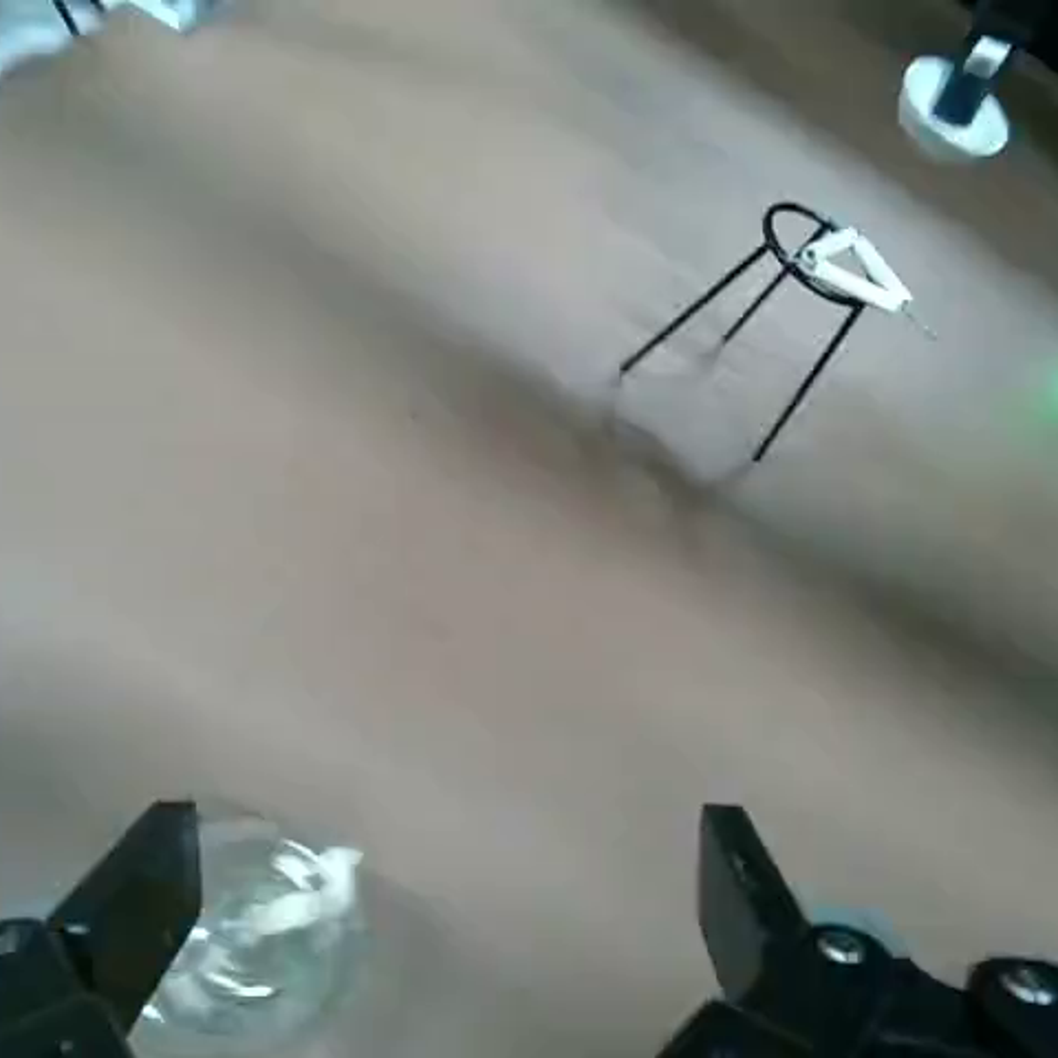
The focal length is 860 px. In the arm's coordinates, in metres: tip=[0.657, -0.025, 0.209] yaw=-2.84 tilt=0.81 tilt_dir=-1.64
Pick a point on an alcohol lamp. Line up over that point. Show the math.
Alcohol lamp: pixel (265, 926)
Where the gripper would land: (283, 977)
Error right in the picture ≈ -0.010 m
Error up in the picture ≈ 0.017 m
Picture right, in the arm's axes = (cos(yaw), sin(yaw)) = (cos(-2.84), sin(-2.84)) = (-0.955, -0.297)
Picture up, in the arm's axes = (-sin(yaw), cos(yaw)) = (0.297, -0.955)
Move = error right * picture right + error up * picture up = -0.010 * (-0.955, -0.297) + 0.017 * (0.297, -0.955) = (0.015, -0.013) m
New position = tip + move = (0.657, -0.025) + (0.015, -0.013) = (0.672, -0.038) m
Distance to move = sqrt(0.015^2 + (-0.013)^2) = 0.01985 m
Lined up before moving (within 0.02 m)? 0.01985 < 0.02, so yes
